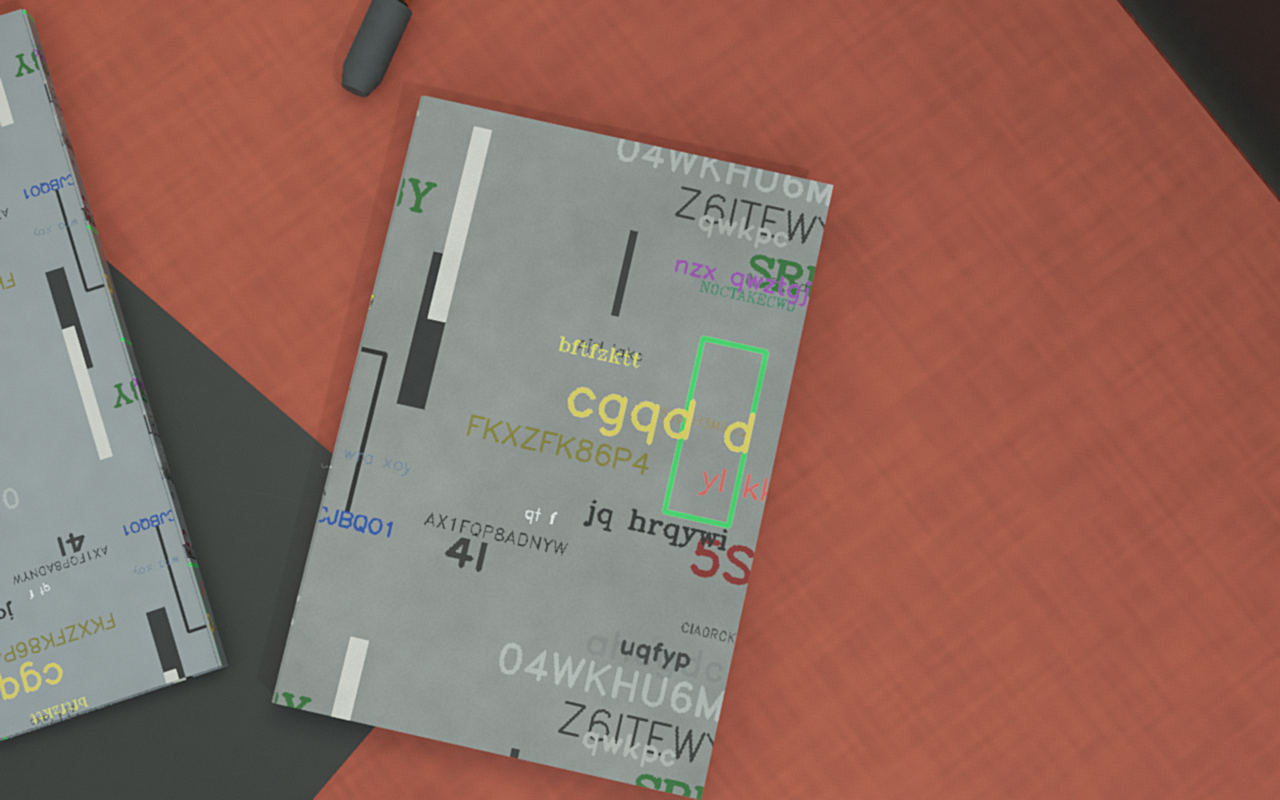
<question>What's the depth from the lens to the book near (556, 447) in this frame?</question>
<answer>The distance from the camera to the book near (556, 447) comes out to 67.4 centimeters.</answer>
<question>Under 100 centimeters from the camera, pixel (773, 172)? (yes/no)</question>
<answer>yes</answer>
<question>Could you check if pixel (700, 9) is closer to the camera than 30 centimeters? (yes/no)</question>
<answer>no</answer>
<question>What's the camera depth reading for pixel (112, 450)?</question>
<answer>The camera sees pixel (112, 450) at a depth of 67.9 centimeters.</answer>
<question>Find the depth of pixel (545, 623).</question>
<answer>Pixel (545, 623) is at a depth of 66.6 centimeters.</answer>
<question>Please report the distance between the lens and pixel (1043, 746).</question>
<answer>Pixel (1043, 746) appears at a camera distance of 68.0 centimeters.</answer>
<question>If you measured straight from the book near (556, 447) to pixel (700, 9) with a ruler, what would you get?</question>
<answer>The straight-line distance between the book near (556, 447) and pixel (700, 9) is 16.9 centimeters.</answer>
